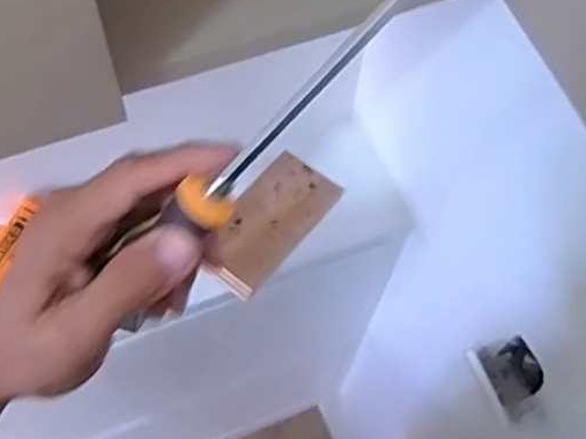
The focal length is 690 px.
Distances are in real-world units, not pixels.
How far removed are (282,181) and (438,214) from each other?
199mm

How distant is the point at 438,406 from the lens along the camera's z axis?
3.473 ft

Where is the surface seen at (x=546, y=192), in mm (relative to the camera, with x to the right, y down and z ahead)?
(253, -27, 693)

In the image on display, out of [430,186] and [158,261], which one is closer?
[158,261]

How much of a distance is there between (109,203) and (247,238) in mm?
545

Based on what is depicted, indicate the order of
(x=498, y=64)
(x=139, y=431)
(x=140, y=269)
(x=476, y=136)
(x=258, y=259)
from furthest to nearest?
(x=139, y=431) > (x=258, y=259) > (x=476, y=136) > (x=498, y=64) > (x=140, y=269)

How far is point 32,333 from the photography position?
0.30 m

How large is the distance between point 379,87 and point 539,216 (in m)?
0.23

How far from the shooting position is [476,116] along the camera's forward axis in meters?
0.72

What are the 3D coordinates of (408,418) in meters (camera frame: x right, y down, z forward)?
(0.198, 0.342, 1.189)

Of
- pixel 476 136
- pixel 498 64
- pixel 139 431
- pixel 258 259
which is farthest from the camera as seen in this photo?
pixel 139 431

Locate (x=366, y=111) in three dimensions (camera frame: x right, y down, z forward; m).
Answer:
(0.090, -0.131, 0.842)

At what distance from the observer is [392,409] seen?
1.25 m

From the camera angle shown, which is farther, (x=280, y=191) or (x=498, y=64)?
(x=280, y=191)

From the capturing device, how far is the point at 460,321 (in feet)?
3.08

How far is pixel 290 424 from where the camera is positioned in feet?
6.14

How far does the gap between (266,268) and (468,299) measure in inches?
10.71

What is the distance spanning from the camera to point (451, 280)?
2.989 ft

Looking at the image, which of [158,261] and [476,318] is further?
[476,318]

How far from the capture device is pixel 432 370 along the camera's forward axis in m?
1.04

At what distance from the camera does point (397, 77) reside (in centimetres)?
77.4

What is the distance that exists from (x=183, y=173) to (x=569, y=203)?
19.56 inches

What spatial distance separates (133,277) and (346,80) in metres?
0.64
